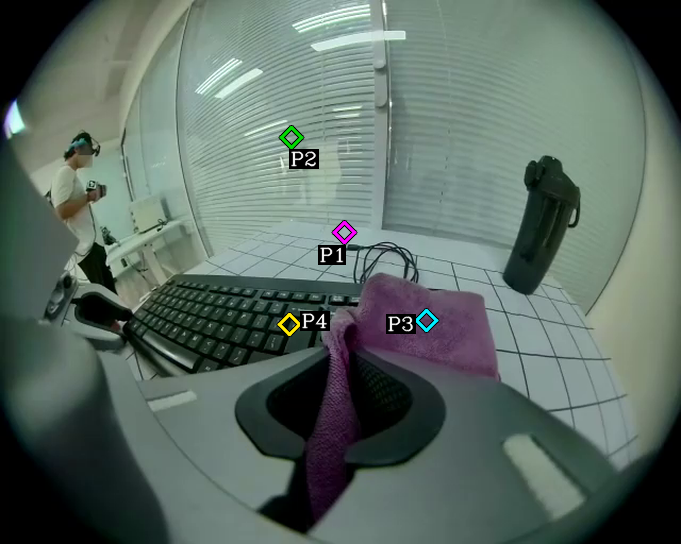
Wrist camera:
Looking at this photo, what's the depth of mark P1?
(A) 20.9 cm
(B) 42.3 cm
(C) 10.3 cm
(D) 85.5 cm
B
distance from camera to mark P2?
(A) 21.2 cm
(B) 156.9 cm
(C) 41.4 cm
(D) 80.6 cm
C
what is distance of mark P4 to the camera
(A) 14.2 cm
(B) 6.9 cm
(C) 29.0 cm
A
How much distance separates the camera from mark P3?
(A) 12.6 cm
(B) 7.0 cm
A
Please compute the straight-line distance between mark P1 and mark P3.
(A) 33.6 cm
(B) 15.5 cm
A
